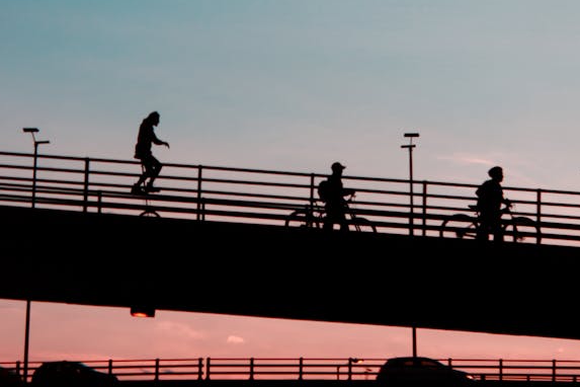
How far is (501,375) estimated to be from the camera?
122ft

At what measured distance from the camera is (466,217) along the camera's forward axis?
86.6 feet

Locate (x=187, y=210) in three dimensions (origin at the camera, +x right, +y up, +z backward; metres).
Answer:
(-1.88, -0.31, -24.82)

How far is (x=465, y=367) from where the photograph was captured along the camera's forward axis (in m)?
36.8

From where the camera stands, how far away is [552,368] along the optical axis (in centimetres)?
3861

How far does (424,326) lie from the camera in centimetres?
2625

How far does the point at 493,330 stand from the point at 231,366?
424 inches

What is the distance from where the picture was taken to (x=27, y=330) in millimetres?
42512

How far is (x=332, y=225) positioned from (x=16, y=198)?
6.01m

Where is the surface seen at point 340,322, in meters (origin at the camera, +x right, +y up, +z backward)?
(0.96, -2.46, -25.74)

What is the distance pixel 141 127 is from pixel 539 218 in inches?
314

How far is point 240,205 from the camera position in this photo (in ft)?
81.9

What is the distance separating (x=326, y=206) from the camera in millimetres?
25909

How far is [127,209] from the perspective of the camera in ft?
79.9

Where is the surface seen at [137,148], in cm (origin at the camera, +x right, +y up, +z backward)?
(-292, 86, -2571)

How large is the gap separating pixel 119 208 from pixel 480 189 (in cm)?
714

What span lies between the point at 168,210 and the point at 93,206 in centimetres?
146

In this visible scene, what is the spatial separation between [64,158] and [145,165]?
154cm
